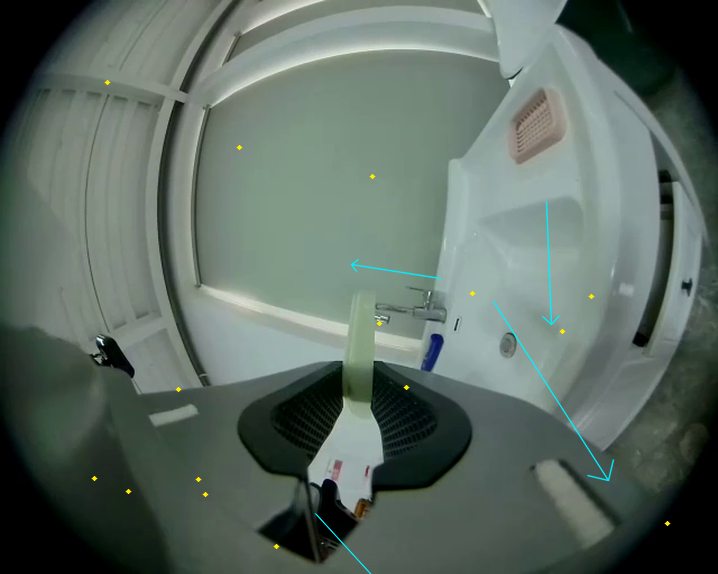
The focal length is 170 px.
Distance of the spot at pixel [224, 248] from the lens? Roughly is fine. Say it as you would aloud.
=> nine hundred seventy millimetres
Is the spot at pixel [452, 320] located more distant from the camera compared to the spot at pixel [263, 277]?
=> no
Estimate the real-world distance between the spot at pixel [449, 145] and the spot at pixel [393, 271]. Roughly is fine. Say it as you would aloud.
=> six hundred five millimetres
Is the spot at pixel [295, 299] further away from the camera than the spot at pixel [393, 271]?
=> yes
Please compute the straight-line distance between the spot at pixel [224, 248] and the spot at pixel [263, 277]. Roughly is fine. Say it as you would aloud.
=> four hundred five millimetres
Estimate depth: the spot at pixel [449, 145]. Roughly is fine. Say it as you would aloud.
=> five hundred forty-three millimetres
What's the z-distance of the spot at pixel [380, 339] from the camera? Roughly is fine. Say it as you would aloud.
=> eight hundred six millimetres
